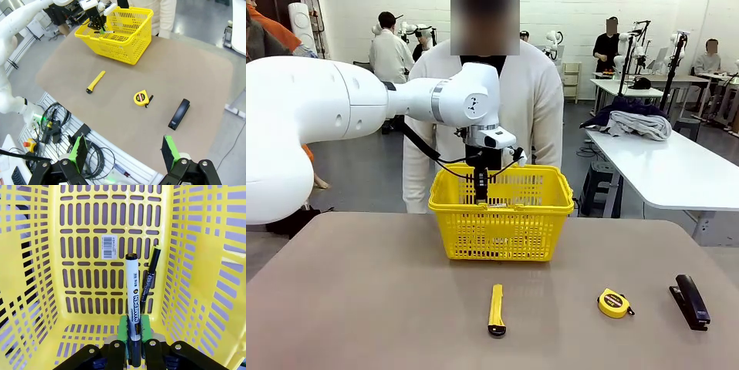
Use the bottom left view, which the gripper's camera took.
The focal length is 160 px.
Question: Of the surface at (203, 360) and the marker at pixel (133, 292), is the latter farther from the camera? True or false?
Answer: true

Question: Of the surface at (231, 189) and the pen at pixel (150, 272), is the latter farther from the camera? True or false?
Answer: true

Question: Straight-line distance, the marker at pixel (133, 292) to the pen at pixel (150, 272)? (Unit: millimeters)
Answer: Somewhere around 148 mm.

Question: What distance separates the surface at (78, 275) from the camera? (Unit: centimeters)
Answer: It's about 27.3 cm away.

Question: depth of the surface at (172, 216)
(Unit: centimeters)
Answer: Maybe 23.3 cm.

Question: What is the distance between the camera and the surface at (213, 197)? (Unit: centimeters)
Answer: It's about 13.4 cm away.

